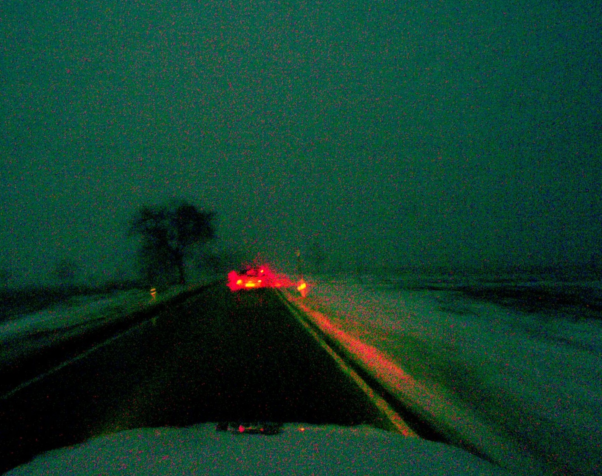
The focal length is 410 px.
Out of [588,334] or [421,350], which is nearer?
[421,350]

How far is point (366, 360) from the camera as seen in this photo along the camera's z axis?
23.6 feet

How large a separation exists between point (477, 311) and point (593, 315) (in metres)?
2.80

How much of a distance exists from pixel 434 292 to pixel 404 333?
39.7ft

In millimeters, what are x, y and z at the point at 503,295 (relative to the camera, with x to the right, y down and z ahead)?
(8401, 2441, 18853)

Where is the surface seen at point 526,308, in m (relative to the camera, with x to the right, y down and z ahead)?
(7.14, 2.30, 14.44)

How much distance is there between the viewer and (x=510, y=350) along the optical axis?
794cm

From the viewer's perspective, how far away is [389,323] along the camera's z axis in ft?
36.7

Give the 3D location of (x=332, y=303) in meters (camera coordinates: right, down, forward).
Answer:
(1.16, 2.61, 16.79)

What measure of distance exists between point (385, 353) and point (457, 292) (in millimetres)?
14373

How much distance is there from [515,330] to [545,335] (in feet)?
2.47

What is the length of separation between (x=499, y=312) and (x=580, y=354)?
6206mm

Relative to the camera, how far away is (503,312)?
13571 millimetres

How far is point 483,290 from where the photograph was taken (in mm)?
20957

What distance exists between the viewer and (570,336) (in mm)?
9420

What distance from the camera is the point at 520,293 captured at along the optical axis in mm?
19504

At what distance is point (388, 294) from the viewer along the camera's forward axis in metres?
21.4

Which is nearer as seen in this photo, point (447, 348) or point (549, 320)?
point (447, 348)

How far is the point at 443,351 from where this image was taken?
763 centimetres

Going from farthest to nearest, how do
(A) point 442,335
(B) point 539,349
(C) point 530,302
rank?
(C) point 530,302 → (A) point 442,335 → (B) point 539,349

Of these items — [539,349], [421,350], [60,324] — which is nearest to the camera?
[421,350]

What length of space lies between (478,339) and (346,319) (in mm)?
3584

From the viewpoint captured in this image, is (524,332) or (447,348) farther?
(524,332)
